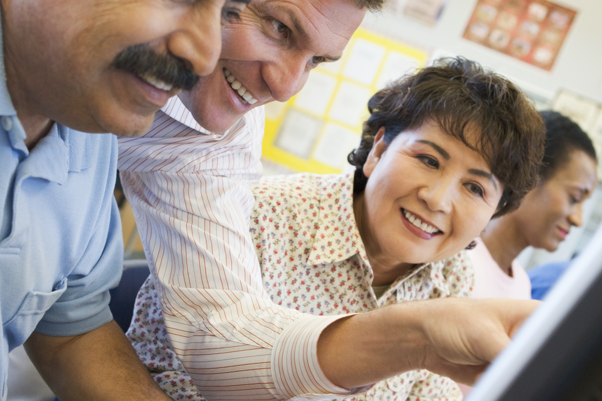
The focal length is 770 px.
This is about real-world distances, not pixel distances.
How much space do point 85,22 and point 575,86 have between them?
3997 mm

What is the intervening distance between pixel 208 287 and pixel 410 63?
3.43 metres

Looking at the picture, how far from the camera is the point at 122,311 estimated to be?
129 centimetres

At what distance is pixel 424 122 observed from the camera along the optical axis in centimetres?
150

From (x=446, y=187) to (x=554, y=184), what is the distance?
1194mm

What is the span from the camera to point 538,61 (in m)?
4.32

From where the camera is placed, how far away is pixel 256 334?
1036mm

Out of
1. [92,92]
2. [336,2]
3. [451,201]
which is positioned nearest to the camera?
[92,92]

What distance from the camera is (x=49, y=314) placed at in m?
0.95

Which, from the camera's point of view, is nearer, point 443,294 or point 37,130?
point 37,130

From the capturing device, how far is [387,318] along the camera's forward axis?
856 mm

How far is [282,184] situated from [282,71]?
0.35m

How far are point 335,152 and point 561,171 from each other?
191 centimetres

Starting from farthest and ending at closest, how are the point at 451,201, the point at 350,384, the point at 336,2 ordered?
the point at 451,201 → the point at 336,2 → the point at 350,384

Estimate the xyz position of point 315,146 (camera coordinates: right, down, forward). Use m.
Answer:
(0.08, -0.29, 4.30)

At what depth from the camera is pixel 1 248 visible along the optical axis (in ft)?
2.53

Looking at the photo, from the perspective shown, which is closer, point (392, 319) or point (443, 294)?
point (392, 319)

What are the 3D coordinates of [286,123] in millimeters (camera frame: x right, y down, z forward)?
(-83, -422, 4312)

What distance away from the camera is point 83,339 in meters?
0.96

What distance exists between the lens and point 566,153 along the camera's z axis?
8.22 ft

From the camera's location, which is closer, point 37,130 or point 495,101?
point 37,130

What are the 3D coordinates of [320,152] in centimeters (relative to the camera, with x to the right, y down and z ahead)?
(11, -26, 430)

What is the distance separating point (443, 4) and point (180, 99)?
346cm
